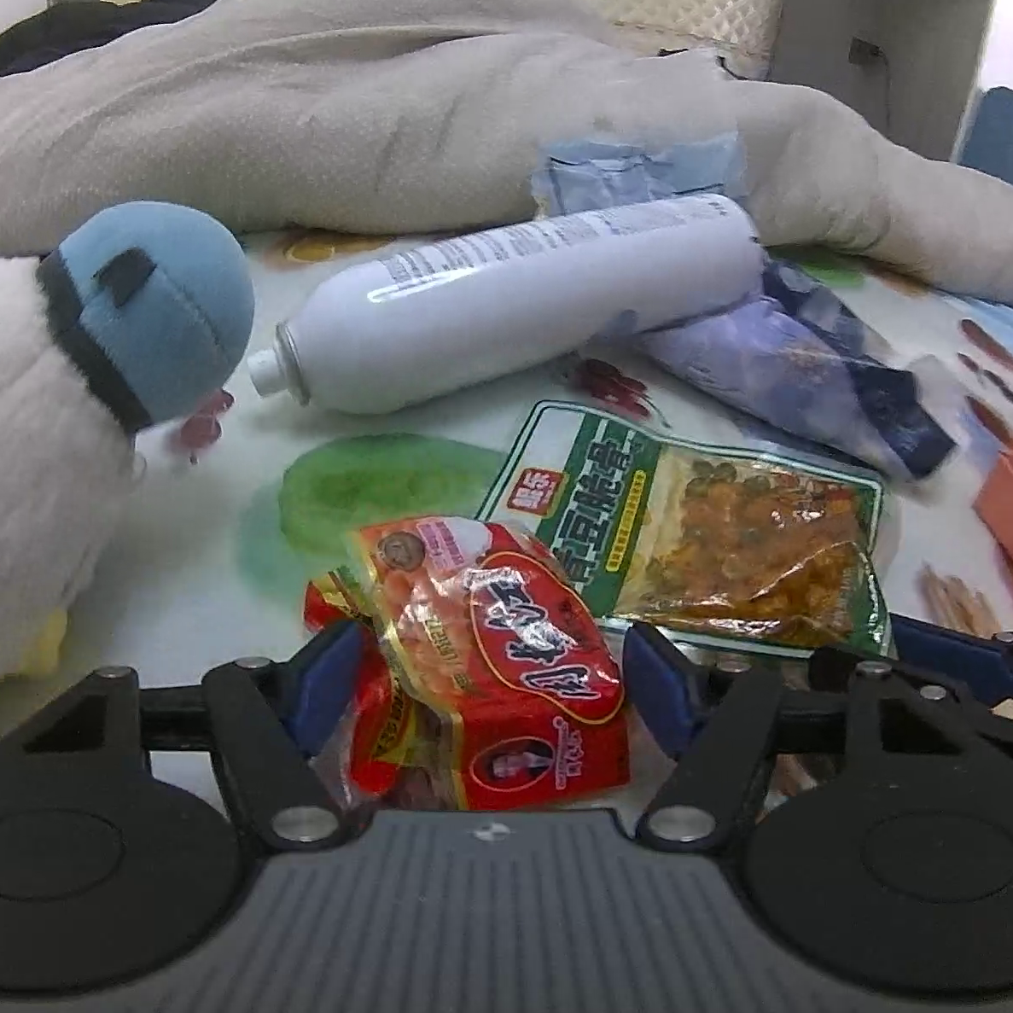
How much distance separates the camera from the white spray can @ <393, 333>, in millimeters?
It's roughly 215 millimeters from the lens.
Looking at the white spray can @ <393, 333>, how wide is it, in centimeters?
5.6 centimeters, roughly.
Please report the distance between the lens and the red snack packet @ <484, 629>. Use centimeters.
I'd estimate 14.2 centimeters.
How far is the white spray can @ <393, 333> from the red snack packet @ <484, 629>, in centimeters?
About 11.6 centimeters.
